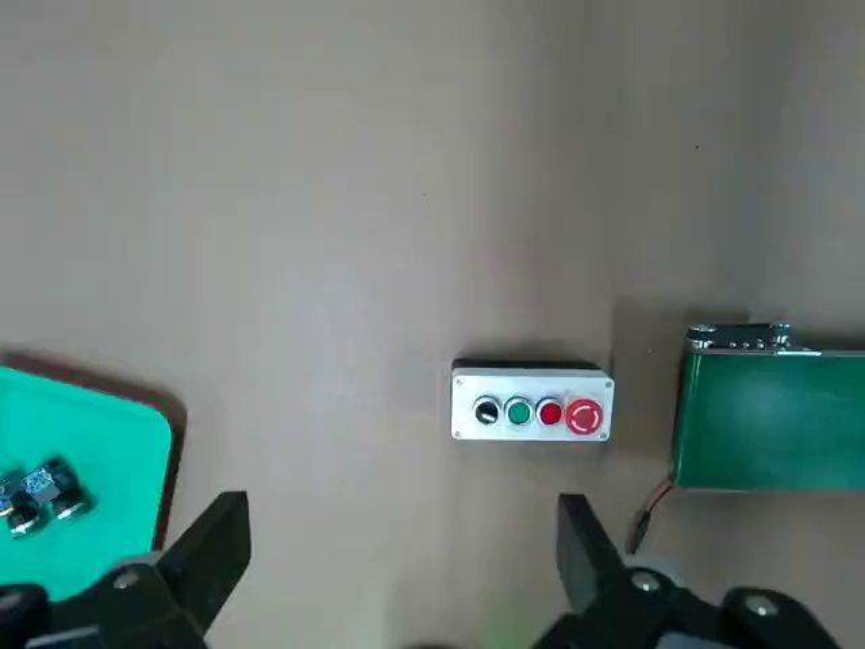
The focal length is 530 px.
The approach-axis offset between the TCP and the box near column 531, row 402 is 39.3 cm.
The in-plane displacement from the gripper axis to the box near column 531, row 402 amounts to 10.4 cm to the right and 7.3 cm down.
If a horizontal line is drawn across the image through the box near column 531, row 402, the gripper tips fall below it.
